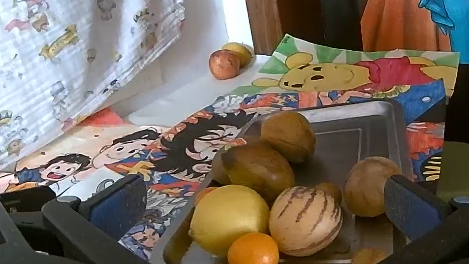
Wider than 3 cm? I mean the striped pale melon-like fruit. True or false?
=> true
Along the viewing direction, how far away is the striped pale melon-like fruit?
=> approximately 23.6 cm
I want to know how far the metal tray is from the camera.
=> approximately 39.4 cm
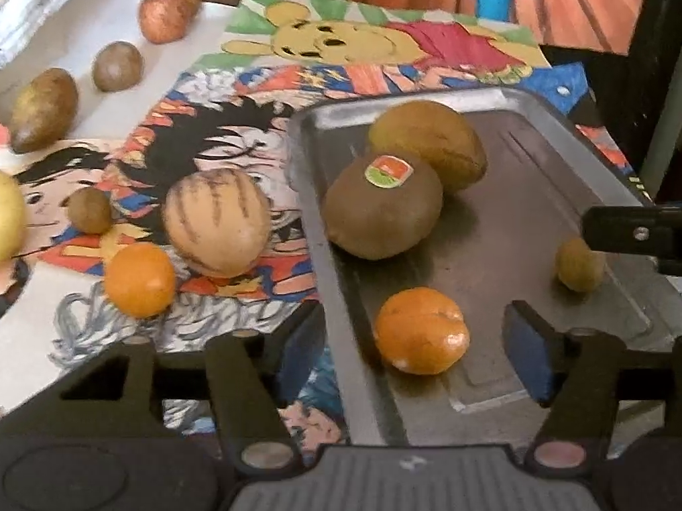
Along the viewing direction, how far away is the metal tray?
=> approximately 34.6 cm
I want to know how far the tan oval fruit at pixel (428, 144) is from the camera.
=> approximately 27.3 cm
